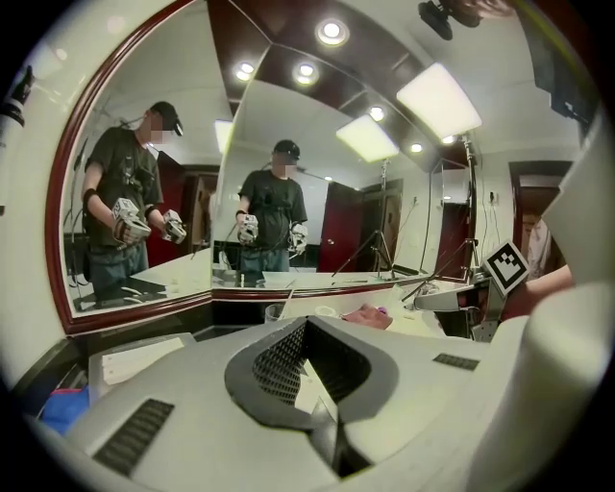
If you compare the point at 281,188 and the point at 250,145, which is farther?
the point at 250,145

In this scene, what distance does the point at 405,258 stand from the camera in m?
1.44

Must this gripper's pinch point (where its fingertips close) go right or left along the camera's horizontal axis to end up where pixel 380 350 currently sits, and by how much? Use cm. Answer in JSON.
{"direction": "right", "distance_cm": 2.7}

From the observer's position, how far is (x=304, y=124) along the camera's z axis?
1186mm

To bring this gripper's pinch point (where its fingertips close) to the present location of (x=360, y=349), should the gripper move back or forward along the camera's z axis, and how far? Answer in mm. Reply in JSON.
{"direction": "back", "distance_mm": 54}

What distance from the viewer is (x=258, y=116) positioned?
1111mm

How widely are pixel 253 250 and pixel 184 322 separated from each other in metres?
0.75

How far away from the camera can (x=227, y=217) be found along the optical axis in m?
1.61

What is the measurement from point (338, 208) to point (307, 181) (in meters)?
0.69

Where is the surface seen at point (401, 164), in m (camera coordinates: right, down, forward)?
(1.201, -0.965, 1.452)

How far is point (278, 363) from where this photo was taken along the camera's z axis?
0.07 m

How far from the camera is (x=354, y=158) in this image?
5.345 feet

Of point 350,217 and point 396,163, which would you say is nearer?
point 396,163

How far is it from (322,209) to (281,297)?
175.3cm

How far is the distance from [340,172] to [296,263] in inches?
72.05

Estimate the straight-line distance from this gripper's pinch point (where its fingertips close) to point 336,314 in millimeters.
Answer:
526

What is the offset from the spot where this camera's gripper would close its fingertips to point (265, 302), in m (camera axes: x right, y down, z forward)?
(-0.129, 0.136, 0.328)

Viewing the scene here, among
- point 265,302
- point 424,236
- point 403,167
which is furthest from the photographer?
point 403,167

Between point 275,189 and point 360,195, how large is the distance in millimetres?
1650

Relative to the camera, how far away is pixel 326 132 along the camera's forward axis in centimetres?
125.6

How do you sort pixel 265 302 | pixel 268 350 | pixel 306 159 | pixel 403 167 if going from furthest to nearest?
pixel 306 159 → pixel 403 167 → pixel 265 302 → pixel 268 350

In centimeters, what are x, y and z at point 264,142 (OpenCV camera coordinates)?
(-47.9, -125.3, 155.9)

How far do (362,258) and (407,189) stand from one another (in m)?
1.24

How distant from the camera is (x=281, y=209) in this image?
1.04 meters

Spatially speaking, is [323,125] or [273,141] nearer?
[323,125]

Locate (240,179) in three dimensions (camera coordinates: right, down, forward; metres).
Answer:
(-0.767, -0.787, 1.613)

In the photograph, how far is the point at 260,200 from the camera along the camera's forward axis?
0.99 meters
